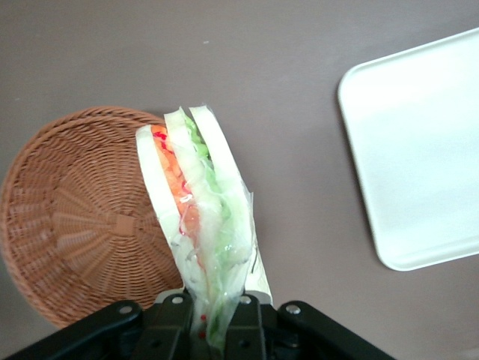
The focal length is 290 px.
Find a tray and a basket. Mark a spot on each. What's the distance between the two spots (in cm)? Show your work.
Tray: pixel (409, 101), depth: about 35.4 cm
Basket: pixel (85, 247), depth: about 38.9 cm
Offset in the image plane: about 45.7 cm
Depth offset = 38.9 - 35.4 = 3.5 cm
Straight-line distance = sqrt(offset in the image plane^2 + depth offset^2) = sqrt(45.7^2 + 3.5^2) = 45.8 cm
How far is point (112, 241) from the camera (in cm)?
38.6
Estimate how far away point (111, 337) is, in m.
0.098
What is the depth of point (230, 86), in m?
0.368
